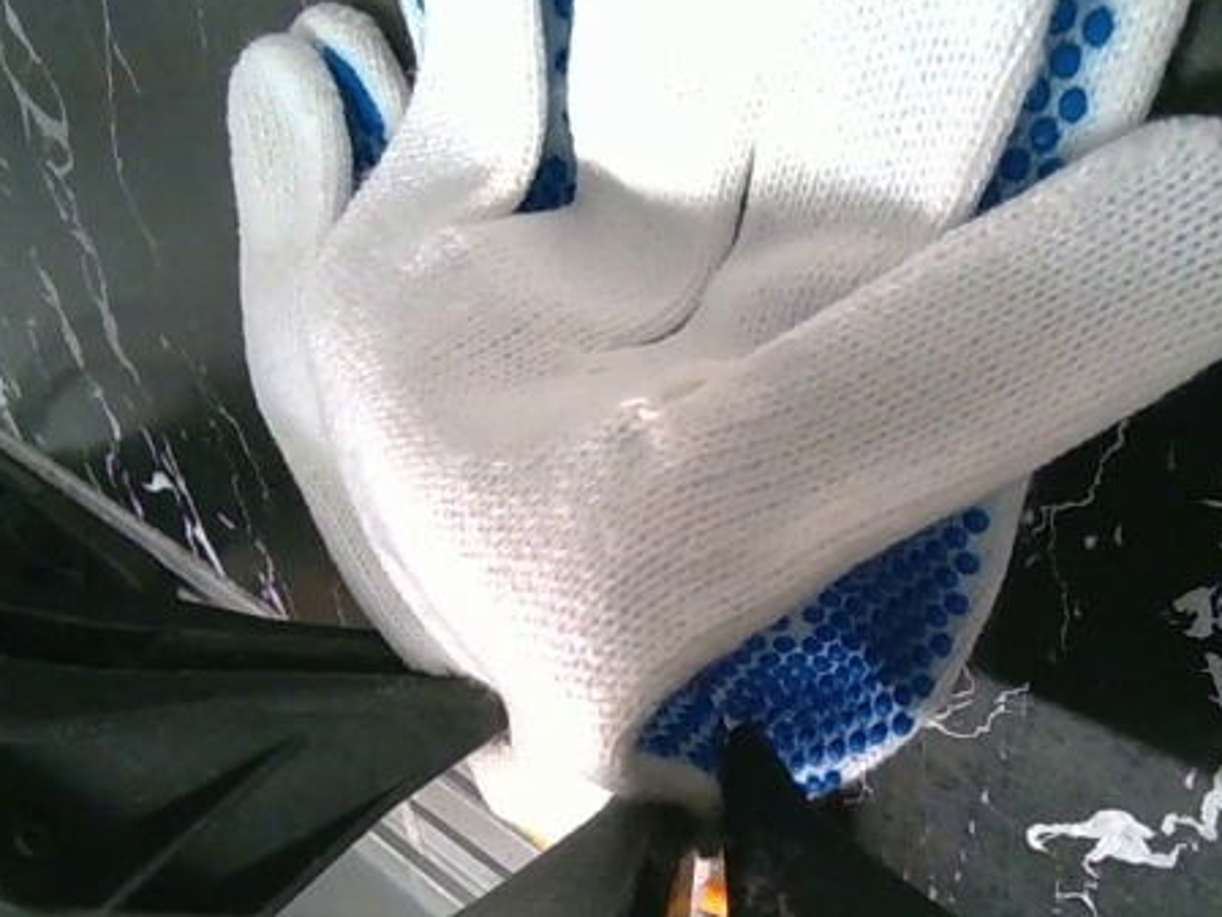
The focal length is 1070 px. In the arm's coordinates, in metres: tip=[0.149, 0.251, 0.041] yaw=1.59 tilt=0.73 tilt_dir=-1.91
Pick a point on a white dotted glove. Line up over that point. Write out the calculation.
White dotted glove: pixel (586, 436)
Where the gripper would land: (713, 745)
Error right in the image ≈ -0.009 m
Error up in the image ≈ 0.048 m
Image right, in the arm's axes = (cos(yaw), sin(yaw)) = (cos(1.59), sin(1.59)) = (-0.019, 1.000)
Image up, in the arm's axes = (-sin(yaw), cos(yaw)) = (-1.000, -0.019)
Move = error right × image right + error up × image up = -0.009 × (-0.019, 1.000) + 0.048 × (-1.000, -0.019) = (-0.048, -0.010) m
Target = tip + move = (0.149, 0.251) + (-0.048, -0.010) = (0.101, 0.241) m
Length of the move = √((-0.048)² + (-0.010)²) = 0.049 m
Lined up before the move (within 0.02 m)? 0.049 ≥ 0.02, so no
